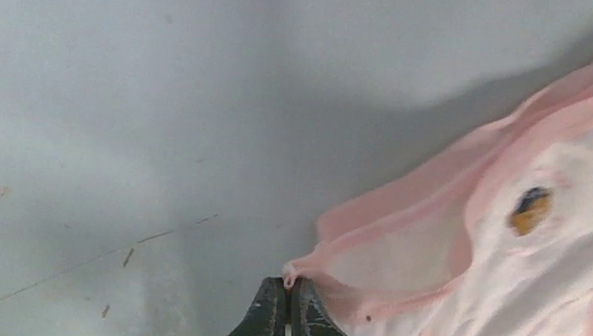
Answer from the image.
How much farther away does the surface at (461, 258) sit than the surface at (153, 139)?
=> approx. 6.3 centimeters
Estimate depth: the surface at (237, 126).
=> approx. 15.3 centimeters
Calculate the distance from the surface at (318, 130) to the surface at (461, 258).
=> approx. 8.4 centimeters
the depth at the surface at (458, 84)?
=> approx. 18.1 centimeters
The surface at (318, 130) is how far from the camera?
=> approx. 16.5 centimeters
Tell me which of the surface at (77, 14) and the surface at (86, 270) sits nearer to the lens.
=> the surface at (77, 14)
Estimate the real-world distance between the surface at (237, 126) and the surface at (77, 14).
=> approx. 4.9 centimeters
